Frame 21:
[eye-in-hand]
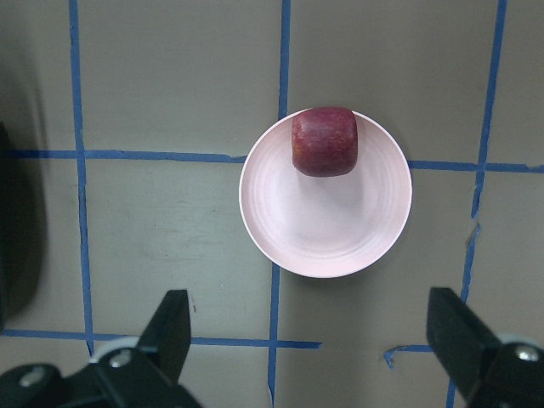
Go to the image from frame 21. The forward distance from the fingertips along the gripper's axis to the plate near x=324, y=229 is 31.6 centimeters.
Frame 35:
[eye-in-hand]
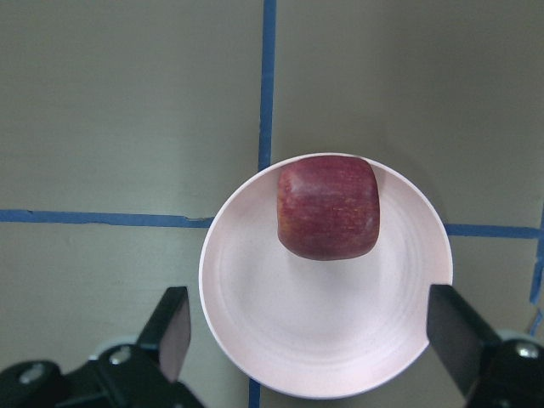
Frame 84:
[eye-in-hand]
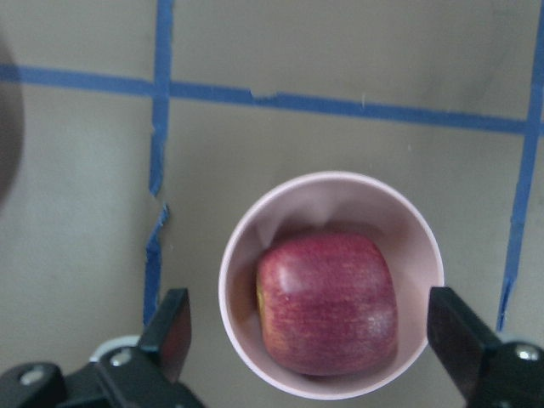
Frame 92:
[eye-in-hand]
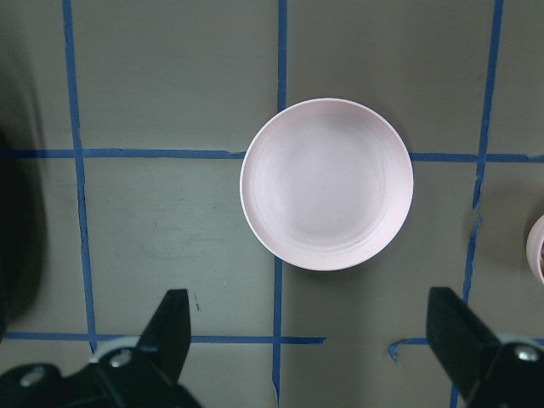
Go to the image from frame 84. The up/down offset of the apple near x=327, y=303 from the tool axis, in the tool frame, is 2.3 centimeters down.
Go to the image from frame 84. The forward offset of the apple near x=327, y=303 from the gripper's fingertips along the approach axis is 4.5 centimeters.
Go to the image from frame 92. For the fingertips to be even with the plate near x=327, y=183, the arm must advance 31.8 centimeters.
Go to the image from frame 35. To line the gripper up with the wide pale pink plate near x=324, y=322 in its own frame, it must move 9.7 centimeters down.
